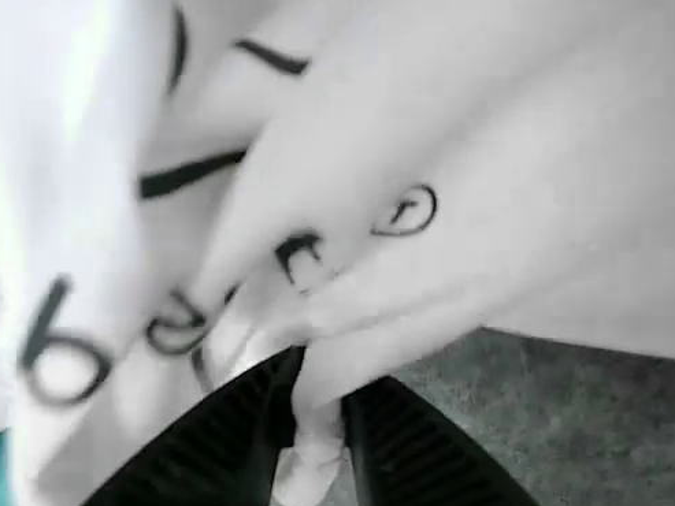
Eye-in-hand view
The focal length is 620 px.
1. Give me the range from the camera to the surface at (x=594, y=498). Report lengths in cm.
20.5 cm
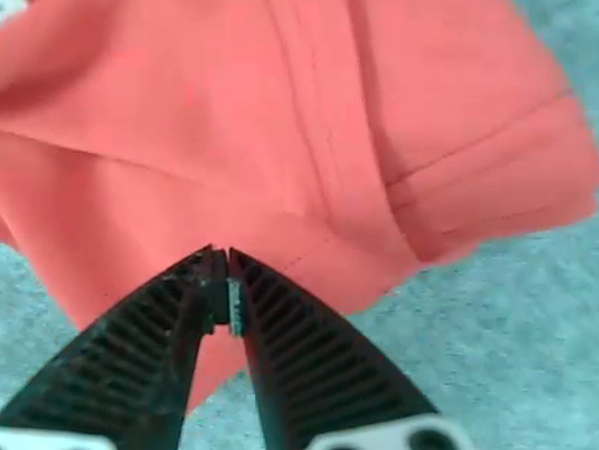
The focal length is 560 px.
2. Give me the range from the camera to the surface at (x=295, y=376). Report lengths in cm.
9.4 cm
